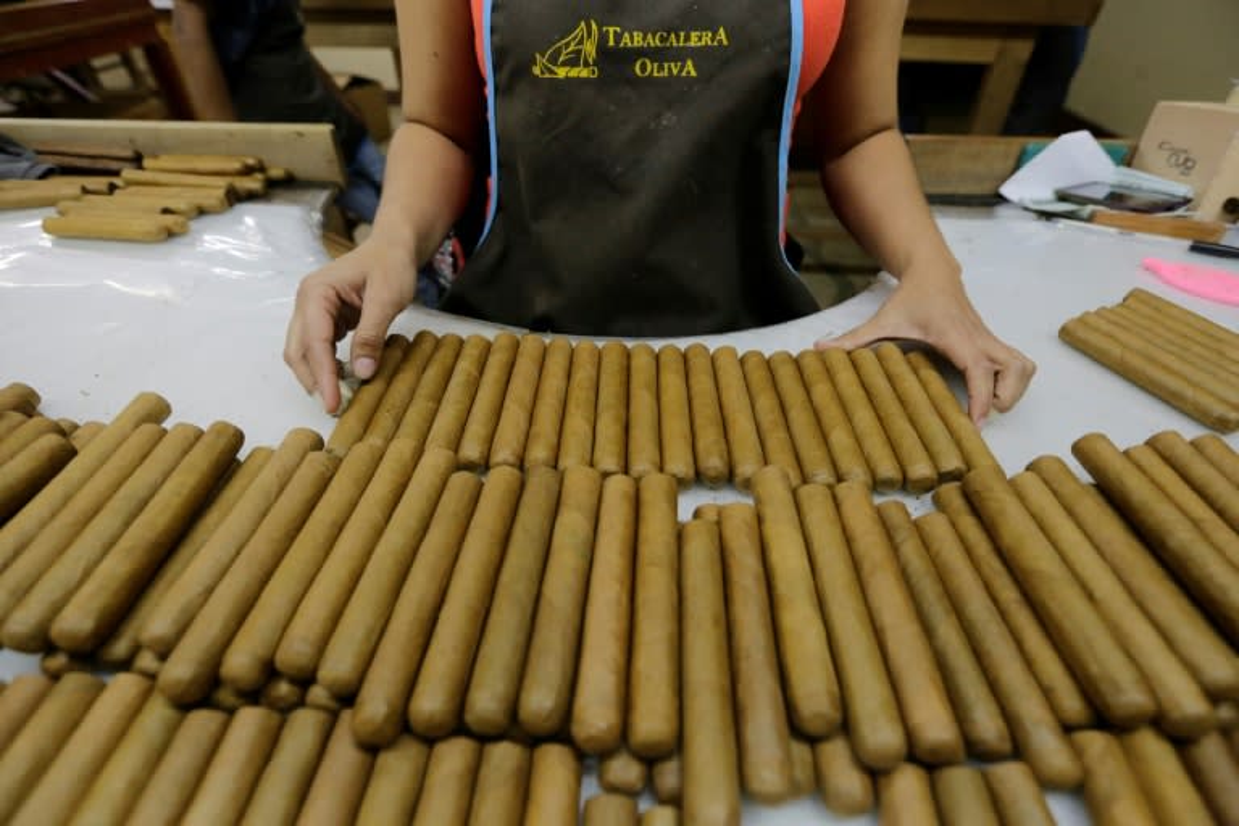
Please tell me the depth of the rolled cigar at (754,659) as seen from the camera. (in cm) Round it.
33cm.
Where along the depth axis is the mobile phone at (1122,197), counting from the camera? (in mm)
698mm.
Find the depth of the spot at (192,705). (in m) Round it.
0.34m.
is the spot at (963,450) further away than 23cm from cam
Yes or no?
Yes.
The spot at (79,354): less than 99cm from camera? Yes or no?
Yes.
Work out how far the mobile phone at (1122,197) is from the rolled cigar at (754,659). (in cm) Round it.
61cm.
